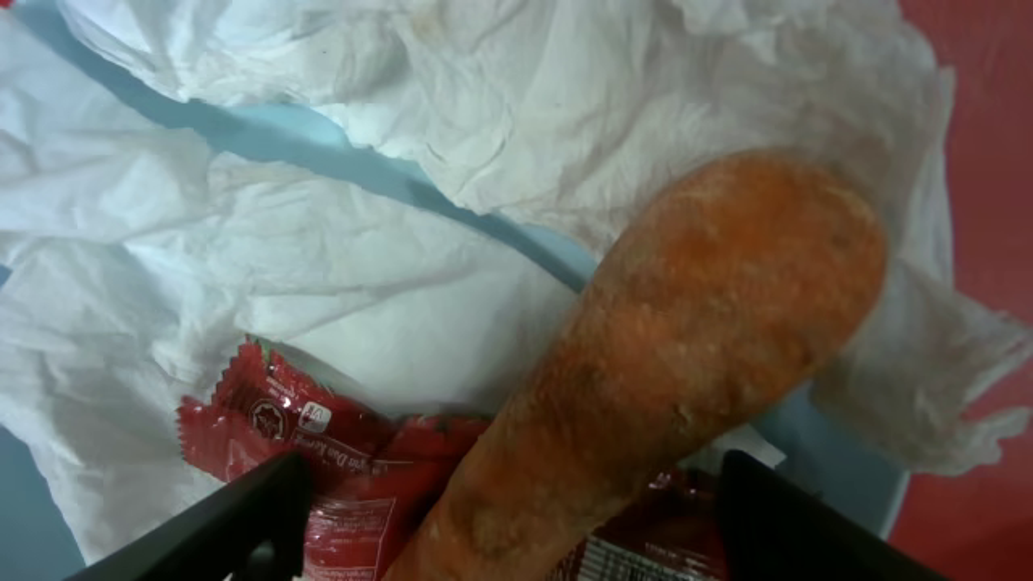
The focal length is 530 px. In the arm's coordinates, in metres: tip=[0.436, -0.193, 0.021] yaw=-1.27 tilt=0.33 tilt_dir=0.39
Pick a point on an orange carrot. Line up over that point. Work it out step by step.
Orange carrot: pixel (694, 355)
Spot straight below the gripper: (512, 477)
Gap right in the picture ≈ 0.026 m
Gap up in the picture ≈ 0.027 m
Picture right, in the arm's axes = (cos(yaw), sin(yaw)) = (cos(-1.27), sin(-1.27)) = (0.296, -0.955)
Picture up, in the arm's axes = (-sin(yaw), cos(yaw)) = (0.955, 0.296)
Move = gap right × picture right + gap up × picture up = 0.026 × (0.296, -0.955) + 0.027 × (0.955, 0.296) = (0.033, -0.017) m
Target = tip + move = (0.436, -0.193) + (0.033, -0.017) = (0.469, -0.210) m
Distance to move = √(0.033² + (-0.017)²) = 0.037 m
Lined up already (within 0.02 m)? 0.037 ≥ 0.02, so no
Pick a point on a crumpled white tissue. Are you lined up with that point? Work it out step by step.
Crumpled white tissue: pixel (325, 242)
Spot straight below the gripper: (512, 477)
Gap right in the picture ≈ -0.039 m
Gap up in the picture ≈ 0.041 m
Picture right, in the arm's axes = (cos(yaw), sin(yaw)) = (cos(-1.27), sin(-1.27)) = (0.296, -0.955)
Picture up, in the arm's axes = (-sin(yaw), cos(yaw)) = (0.955, 0.296)
Move = gap right × picture right + gap up × picture up = -0.039 × (0.296, -0.955) + 0.041 × (0.955, 0.296) = (0.028, 0.049) m
Target = tip + move = (0.436, -0.193) + (0.028, 0.049) = (0.464, -0.144) m
Distance to move = √(0.028² + 0.049²) = 0.056 m
Lined up (within 0.02 m)? 0.056 ≥ 0.02, so no
